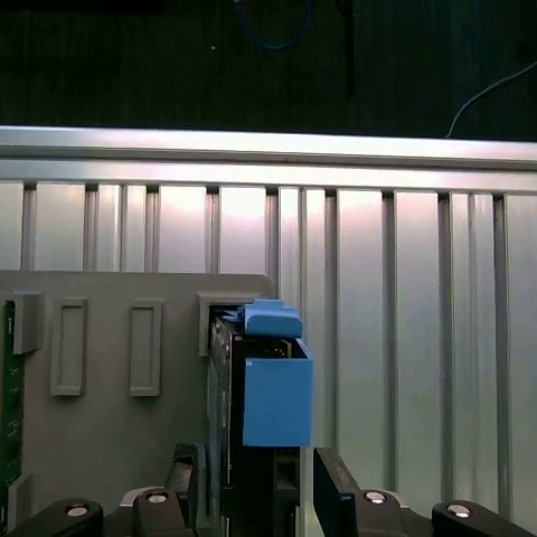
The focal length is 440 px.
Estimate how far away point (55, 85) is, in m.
1.081
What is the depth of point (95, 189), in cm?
29.0
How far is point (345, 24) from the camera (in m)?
1.148
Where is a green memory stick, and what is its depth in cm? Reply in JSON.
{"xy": [9, 393], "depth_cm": 25.4}
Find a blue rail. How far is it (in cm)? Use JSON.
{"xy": [275, 397], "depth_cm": 13.1}
